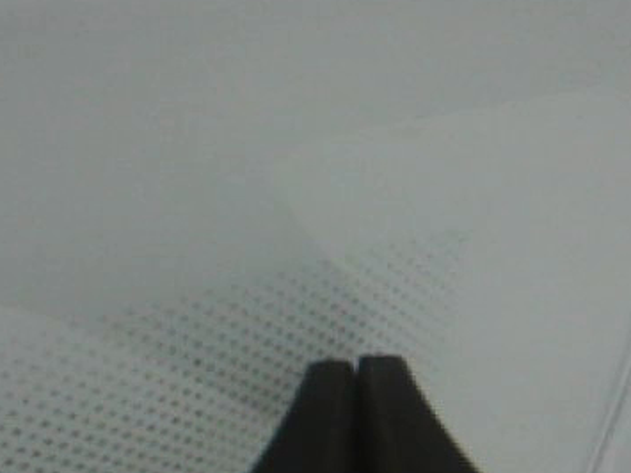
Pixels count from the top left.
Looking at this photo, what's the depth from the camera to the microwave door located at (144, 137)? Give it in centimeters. 9.8 centimeters
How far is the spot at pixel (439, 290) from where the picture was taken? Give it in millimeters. 132 millimeters
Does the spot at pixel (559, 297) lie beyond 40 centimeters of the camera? no
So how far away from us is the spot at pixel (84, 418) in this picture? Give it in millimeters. 116 millimeters
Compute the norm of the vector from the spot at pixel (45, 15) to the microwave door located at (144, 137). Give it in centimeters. 1.7 centimeters
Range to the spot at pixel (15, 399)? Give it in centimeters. 11.0 centimeters
